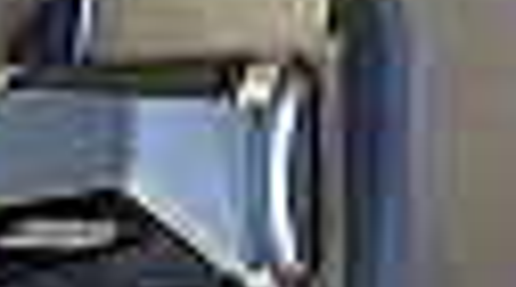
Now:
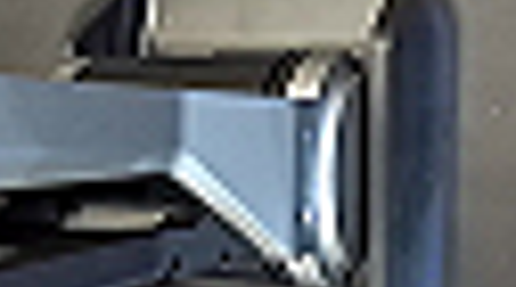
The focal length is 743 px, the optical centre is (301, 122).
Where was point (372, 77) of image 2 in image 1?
[323, 80]
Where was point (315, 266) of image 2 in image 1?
[271, 277]
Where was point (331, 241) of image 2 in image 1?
[287, 251]
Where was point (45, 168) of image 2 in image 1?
out of view
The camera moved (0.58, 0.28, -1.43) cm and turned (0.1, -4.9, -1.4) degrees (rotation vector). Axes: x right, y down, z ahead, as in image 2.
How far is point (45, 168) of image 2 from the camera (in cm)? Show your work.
Same point in image 1: out of view, so can't triangulate
Estimated depth ≈ 20.4 cm
